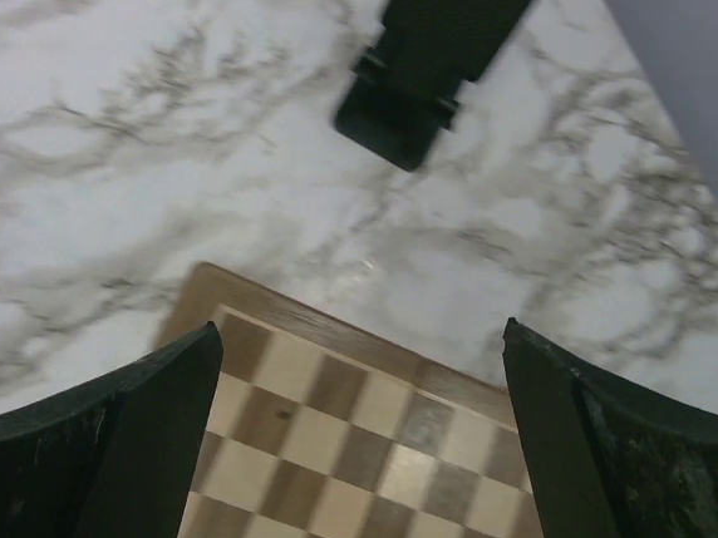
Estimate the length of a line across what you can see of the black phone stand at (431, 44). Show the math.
Physical size ≈ 6.4 cm
Opposite edges: (384, 13), (480, 76)
Apparent size = √((480 - 384)² + (76 - 13)²) = 115 px
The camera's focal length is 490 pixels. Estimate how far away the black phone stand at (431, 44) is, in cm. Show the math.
Depth = focal length · physical size / apparent size = 490 · 6.4 / 115 = 27.3 cm
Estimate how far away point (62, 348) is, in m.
0.272
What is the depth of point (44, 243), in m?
0.277
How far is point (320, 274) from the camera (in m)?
0.314
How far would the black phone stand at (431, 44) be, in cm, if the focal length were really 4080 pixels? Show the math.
Depth = focal length · physical size / apparent size = 4080 · 6.4 / 115 = 227.1 cm
